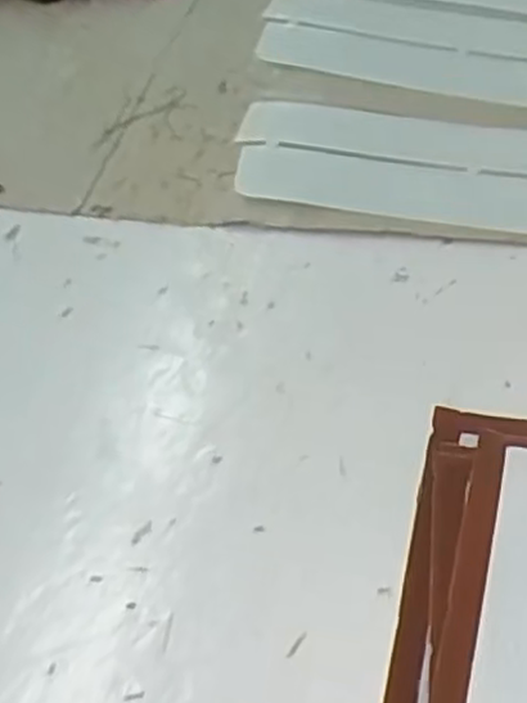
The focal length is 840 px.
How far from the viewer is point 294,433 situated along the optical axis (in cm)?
30.2

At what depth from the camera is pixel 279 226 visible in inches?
14.55

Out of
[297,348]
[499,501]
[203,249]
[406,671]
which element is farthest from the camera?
[203,249]

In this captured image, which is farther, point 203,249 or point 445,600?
point 203,249

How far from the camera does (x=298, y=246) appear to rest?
0.361 metres

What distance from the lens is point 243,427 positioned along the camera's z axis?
30.6 centimetres

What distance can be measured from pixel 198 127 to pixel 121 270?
97 mm

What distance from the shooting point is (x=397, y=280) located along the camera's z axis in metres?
0.343

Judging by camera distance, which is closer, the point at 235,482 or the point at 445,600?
the point at 445,600

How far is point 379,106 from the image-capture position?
1.355 feet

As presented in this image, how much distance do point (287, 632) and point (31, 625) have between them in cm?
8.0

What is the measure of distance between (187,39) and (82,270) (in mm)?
171

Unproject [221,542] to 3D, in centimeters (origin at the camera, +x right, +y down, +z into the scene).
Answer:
(-1.3, 6.3, 28.0)

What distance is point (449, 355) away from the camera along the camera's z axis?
314 millimetres

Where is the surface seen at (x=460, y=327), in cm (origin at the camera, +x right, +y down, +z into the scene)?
(7.7, -0.9, 32.2)

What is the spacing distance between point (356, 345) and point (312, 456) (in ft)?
0.170

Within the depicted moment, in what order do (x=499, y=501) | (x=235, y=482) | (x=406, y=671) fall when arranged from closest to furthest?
(x=406, y=671)
(x=499, y=501)
(x=235, y=482)

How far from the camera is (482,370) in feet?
1.011

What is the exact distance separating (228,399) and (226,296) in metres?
0.053

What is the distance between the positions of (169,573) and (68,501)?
0.153 ft

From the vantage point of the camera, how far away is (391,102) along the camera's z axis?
414mm

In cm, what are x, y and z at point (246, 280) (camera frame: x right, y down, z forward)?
(-0.7, -2.9, 35.2)

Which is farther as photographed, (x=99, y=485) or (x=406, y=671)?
(x=99, y=485)
